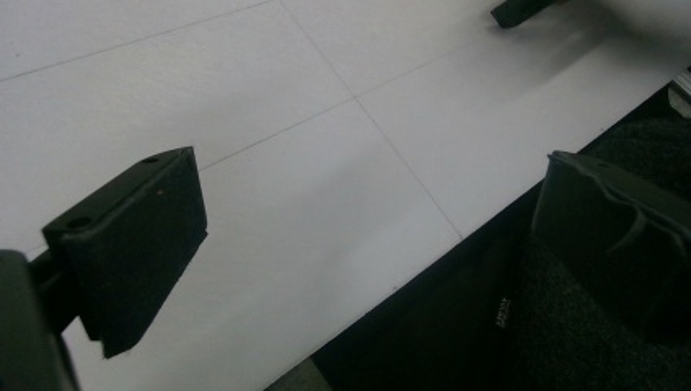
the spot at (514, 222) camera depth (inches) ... 8.7
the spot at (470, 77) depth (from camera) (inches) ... 9.8
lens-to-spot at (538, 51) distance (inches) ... 10.8
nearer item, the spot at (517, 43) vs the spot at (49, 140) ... spot at (49, 140)
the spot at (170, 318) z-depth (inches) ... 6.1
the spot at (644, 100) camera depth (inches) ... 11.0
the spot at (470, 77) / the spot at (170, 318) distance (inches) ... 9.2
